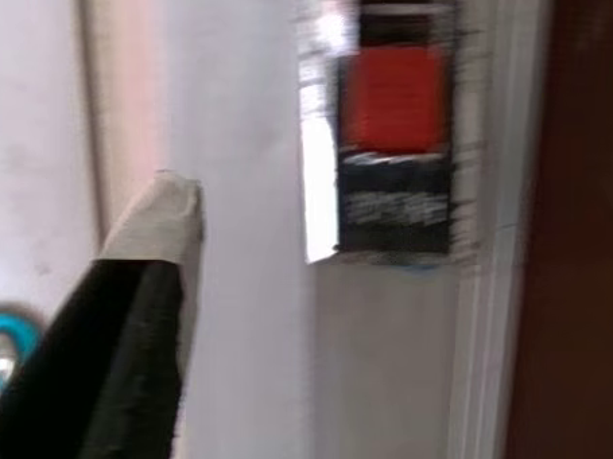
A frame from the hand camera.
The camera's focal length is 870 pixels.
Tell me how far into the scene the spot at pixel (271, 291) sits, measured from the camera. Roughly is fine.
Answer: 19 cm
Could you tell me how far apart the spot at pixel (12, 55) and the spot at pixel (271, 291) really are? Roughly is fine.
Answer: 28 cm
Of the spot at pixel (280, 286) and the spot at pixel (61, 226), which has the smaller depth?
Answer: The spot at pixel (280, 286)
I'd like the distance from the camera to the spot at pixel (12, 55). Roughly is fine.
Answer: 42 cm
Distance of the spot at pixel (280, 286) relative to the spot at pixel (61, 226)? Roughly is fine.
Answer: 28 cm
